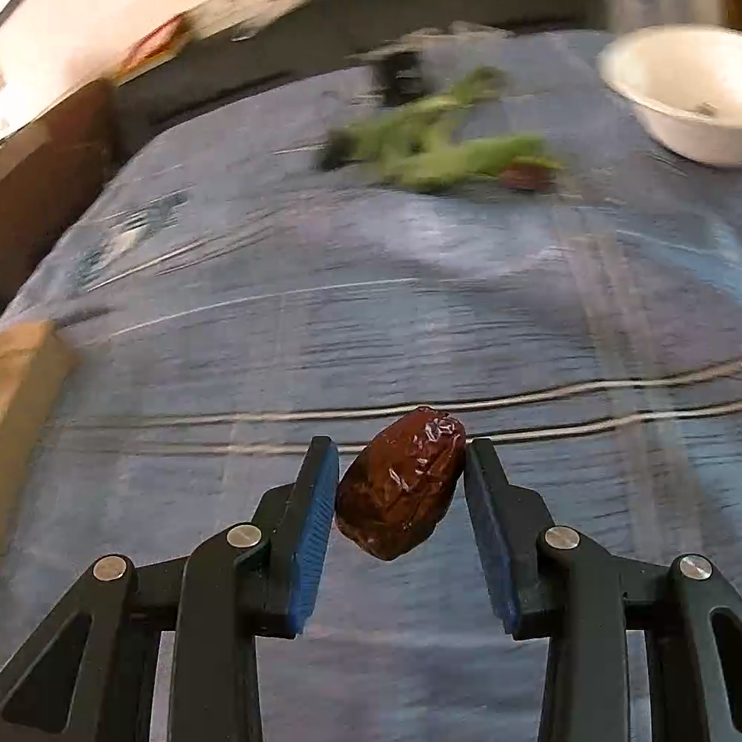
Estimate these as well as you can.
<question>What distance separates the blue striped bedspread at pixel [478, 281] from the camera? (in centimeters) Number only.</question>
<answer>21.2</answer>
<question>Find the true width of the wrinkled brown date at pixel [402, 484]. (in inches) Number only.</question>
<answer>1.1</answer>
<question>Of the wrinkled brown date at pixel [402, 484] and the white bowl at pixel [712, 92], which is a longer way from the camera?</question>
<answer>white bowl</answer>
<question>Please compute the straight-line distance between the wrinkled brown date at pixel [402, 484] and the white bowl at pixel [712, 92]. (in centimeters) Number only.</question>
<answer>34.6</answer>
